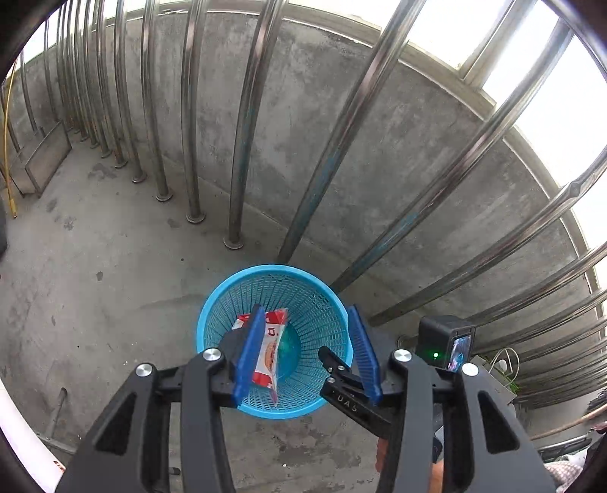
Question: Camera-to-low concrete wall @ (311, 104) range? Reply in plain English.
Answer: Estimated at 0.333m.

Question: Next, the distance between the low concrete wall @ (311, 104) and pixel (211, 222). Reply in plain English.
Answer: Just about 0.433m.

Question: From the camera's viewpoint, is pixel (211, 222) closer in than pixel (377, 222)? (yes/no)
Answer: No

Question: Is the distance from the camera to pixel (194, 233) smaller than the distance from the camera to pixel (489, 188)? (yes/no)
Answer: No

Question: Give the depth of pixel (376, 129) relative to the camera. Reply in plain English.
Answer: I'd estimate 0.324m.

Question: Which one's further back, pixel (123, 237) or pixel (384, 135)? Reply in plain English.
Answer: Pixel (123, 237) is deeper.

Question: I'm wondering how far pixel (377, 222) is from pixel (376, 129). Reply in plain English.
Answer: Around 0.211m.

